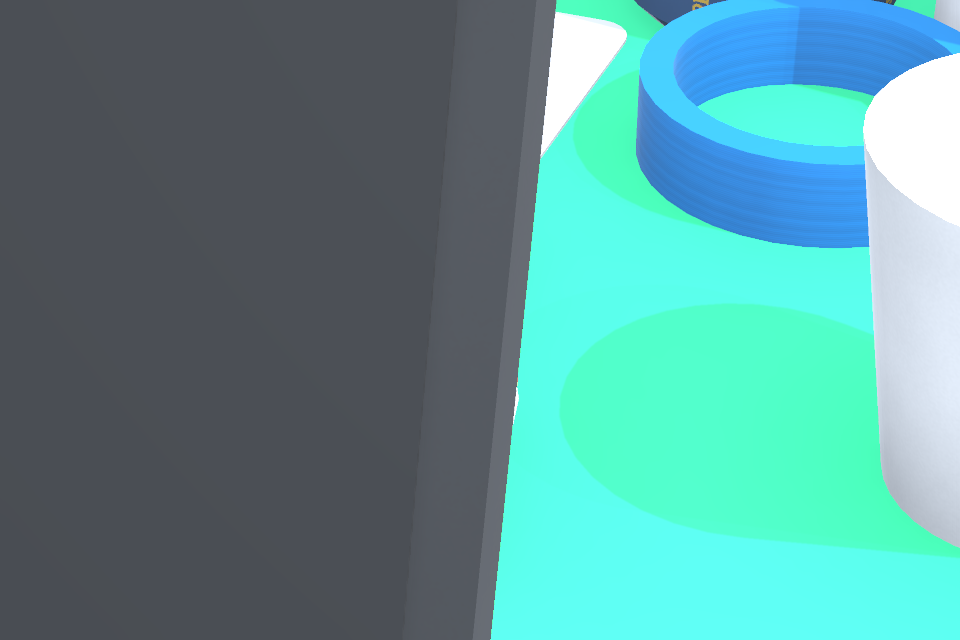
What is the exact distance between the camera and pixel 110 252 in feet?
0.829

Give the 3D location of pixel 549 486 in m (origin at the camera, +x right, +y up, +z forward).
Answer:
(0.015, -0.035, 0.436)

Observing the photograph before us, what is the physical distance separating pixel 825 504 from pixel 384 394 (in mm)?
205

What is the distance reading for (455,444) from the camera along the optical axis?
246 millimetres

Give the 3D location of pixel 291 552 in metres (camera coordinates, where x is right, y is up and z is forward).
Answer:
(-0.024, -0.029, 0.257)

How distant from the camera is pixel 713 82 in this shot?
0.571m

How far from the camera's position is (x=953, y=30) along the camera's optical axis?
0.555m

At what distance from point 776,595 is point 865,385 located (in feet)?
0.245

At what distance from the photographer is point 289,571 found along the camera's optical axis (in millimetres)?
258

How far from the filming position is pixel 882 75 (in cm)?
57.0

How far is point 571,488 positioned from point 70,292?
0.642ft

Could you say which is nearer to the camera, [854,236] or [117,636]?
[117,636]

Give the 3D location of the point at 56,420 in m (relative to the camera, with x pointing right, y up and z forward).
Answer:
(-0.054, -0.013, 0.263)

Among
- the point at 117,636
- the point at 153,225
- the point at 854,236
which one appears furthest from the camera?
the point at 854,236

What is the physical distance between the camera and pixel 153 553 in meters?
0.264

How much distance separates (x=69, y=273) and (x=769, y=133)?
33.2 centimetres

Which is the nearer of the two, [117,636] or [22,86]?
[22,86]

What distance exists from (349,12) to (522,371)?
0.795 ft

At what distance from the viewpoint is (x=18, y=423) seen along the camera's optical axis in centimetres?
26.5

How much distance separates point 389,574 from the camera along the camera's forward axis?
0.832 ft

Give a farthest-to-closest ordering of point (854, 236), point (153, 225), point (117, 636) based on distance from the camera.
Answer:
1. point (854, 236)
2. point (117, 636)
3. point (153, 225)

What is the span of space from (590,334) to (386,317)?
24.1 centimetres
